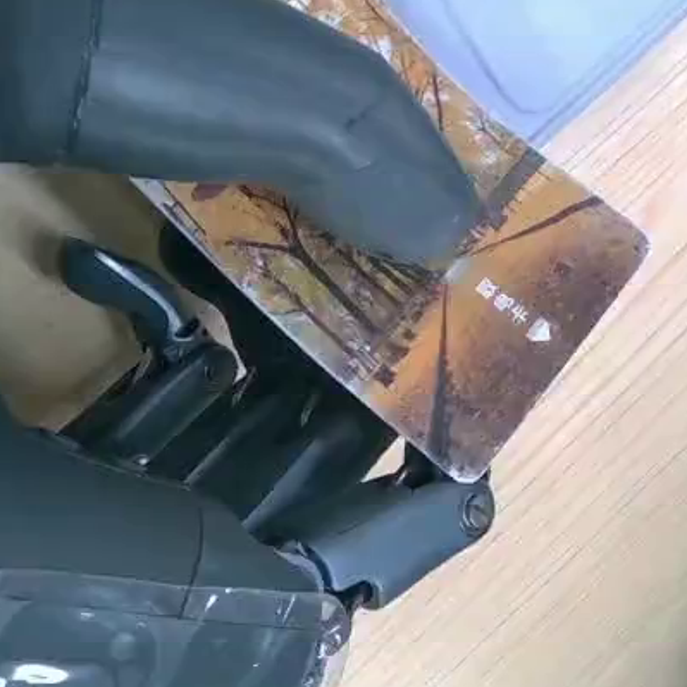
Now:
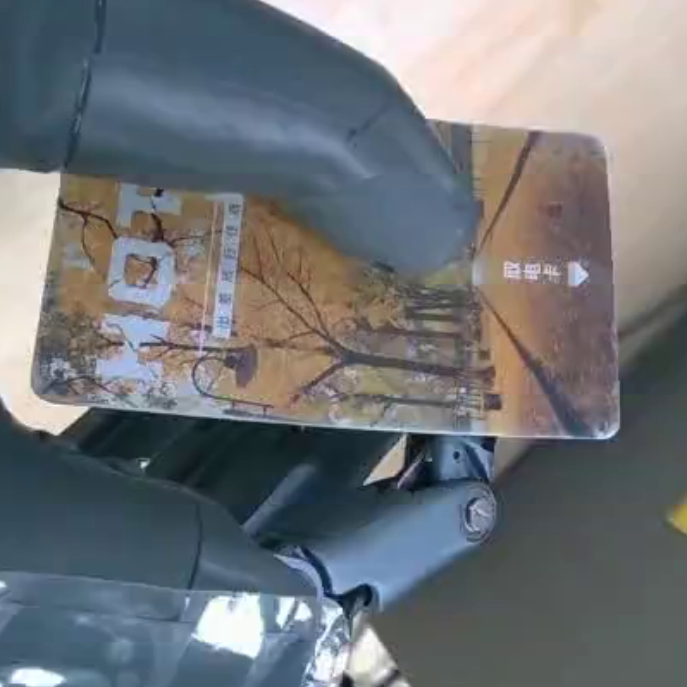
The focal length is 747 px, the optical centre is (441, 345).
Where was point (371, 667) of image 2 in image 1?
out of view
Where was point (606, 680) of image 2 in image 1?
out of view
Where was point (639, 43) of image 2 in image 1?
out of view
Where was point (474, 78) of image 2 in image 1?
out of view
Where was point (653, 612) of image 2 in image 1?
out of view
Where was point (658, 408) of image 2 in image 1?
out of view
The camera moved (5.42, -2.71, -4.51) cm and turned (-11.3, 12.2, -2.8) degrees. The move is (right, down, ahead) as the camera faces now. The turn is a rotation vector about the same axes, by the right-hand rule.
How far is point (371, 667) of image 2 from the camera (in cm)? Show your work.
Match in image 1: out of view, so can't triangulate
Depth: about 44.2 cm
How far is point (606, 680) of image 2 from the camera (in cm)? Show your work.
Match in image 1: out of view, so can't triangulate
Depth: about 30.2 cm
